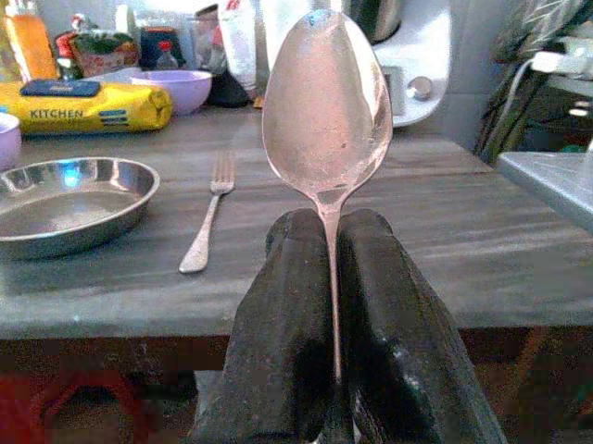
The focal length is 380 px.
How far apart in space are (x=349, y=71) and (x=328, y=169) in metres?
0.034

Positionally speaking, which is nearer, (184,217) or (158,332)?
(158,332)

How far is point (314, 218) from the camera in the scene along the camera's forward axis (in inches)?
3.91

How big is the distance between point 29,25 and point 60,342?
0.587 metres

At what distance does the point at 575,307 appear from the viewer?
0.776ft

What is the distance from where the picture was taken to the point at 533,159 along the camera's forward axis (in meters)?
0.511

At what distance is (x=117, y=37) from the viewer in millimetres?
670

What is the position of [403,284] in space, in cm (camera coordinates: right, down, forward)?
(1.9, 1.2, 6.5)

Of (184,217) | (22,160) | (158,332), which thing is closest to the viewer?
(158,332)

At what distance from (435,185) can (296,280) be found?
375mm

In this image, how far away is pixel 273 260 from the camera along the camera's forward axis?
2.95 inches

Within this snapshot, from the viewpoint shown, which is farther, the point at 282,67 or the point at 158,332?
the point at 158,332

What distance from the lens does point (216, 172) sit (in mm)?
418

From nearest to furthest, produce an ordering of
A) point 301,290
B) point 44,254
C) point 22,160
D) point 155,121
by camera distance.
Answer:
point 301,290
point 44,254
point 22,160
point 155,121

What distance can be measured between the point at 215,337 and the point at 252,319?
17.9 cm

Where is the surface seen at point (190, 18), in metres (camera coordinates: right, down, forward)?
(-0.206, -0.393, 0.739)

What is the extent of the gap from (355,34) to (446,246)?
0.702 feet

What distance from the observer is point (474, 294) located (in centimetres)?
24.5

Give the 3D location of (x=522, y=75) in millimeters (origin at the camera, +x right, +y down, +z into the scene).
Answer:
(378, -235, 618)

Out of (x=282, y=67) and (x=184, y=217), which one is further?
(x=184, y=217)

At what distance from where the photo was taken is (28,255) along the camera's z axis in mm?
261

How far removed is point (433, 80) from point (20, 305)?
1.878ft

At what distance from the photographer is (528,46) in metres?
0.655
